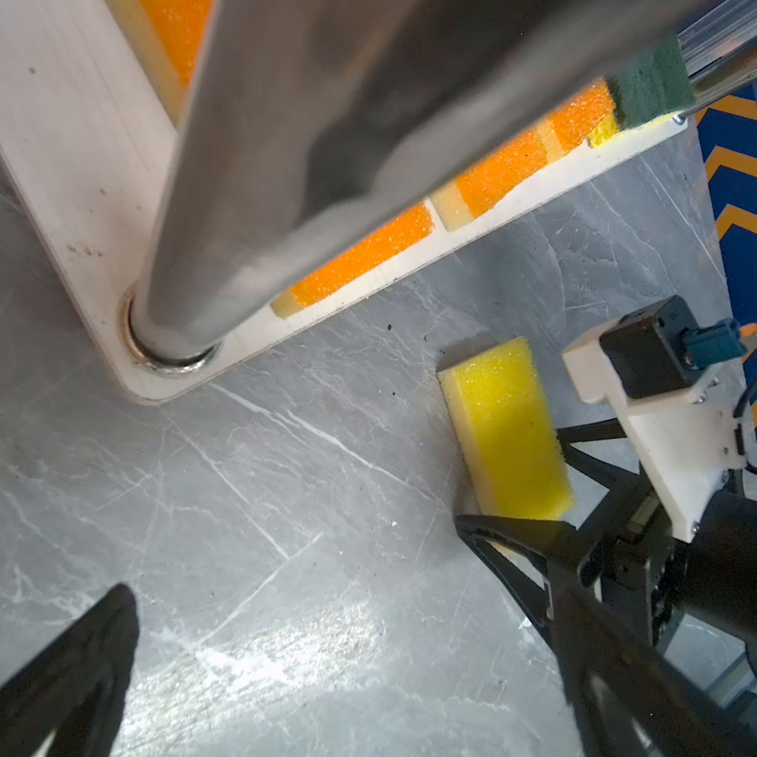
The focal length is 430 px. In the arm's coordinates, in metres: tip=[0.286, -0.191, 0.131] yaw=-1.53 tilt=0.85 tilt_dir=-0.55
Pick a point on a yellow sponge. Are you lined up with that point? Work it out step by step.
Yellow sponge: pixel (493, 389)
Going straight down, the gripper lands at: (207, 534)
Offset right in the image ≈ 0.173 m
Offset up in the image ≈ 0.071 m
Image right, in the arm's axes = (cos(yaw), sin(yaw)) = (cos(-1.53), sin(-1.53)) = (0.041, -0.999)
Image up, in the arm's axes = (-sin(yaw), cos(yaw)) = (0.999, 0.041)
Move = offset right * image right + offset up * image up = 0.173 * (0.041, -0.999) + 0.071 * (0.999, 0.041) = (0.078, -0.170) m
New position = tip + move = (0.286, -0.191) + (0.078, -0.170) = (0.364, -0.361) m
Length of the move = sqrt(0.078^2 + (-0.170)^2) = 0.187 m
Lined up (within 0.02 m)? 0.187 >= 0.02, so no
